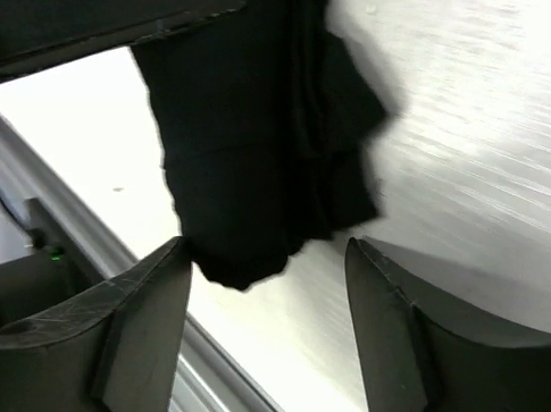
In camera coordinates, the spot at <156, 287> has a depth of 11 cm.
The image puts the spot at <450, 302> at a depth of 9 cm.
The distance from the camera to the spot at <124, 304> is 9 cm.
